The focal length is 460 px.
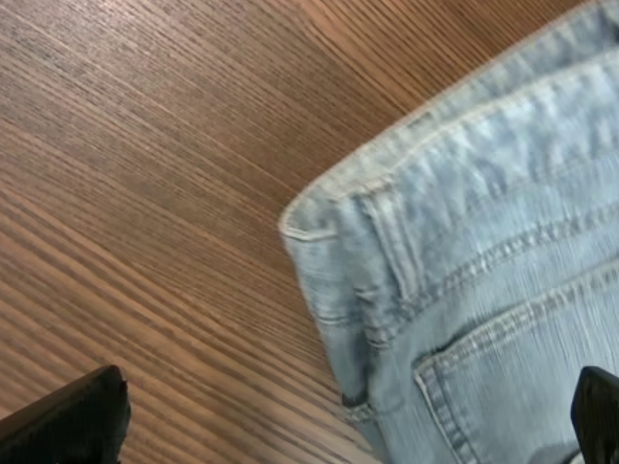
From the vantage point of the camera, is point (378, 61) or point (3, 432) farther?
point (378, 61)

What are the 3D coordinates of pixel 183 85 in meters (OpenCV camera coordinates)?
(-0.050, -0.059, 0.191)

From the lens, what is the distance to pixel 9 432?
70 mm

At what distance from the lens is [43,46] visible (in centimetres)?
18.2

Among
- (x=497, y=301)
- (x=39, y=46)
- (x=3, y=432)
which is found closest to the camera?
(x=3, y=432)

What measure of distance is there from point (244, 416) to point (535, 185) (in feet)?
0.570

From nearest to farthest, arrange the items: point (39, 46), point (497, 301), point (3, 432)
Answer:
point (3, 432) → point (39, 46) → point (497, 301)

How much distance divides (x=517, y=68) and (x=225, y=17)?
128 millimetres

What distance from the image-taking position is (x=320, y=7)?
19.0 centimetres

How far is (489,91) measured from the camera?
19.6 centimetres

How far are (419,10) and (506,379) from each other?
17.6 centimetres

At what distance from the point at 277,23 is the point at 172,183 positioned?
0.079 meters

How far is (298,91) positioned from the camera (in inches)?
7.72

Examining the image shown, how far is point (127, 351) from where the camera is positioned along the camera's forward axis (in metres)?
0.210

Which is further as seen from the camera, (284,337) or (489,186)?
(284,337)

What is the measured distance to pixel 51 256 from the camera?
7.80 inches

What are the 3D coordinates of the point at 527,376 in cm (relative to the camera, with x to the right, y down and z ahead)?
(10.7, 7.1, 21.8)

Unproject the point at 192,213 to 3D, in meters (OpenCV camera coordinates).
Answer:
(-0.049, -0.008, 0.201)

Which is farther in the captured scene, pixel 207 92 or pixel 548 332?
pixel 548 332

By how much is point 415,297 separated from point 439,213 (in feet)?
0.126

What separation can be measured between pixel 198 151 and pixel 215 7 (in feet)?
0.188

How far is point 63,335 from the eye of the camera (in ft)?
0.673

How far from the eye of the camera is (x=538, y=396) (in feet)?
0.726
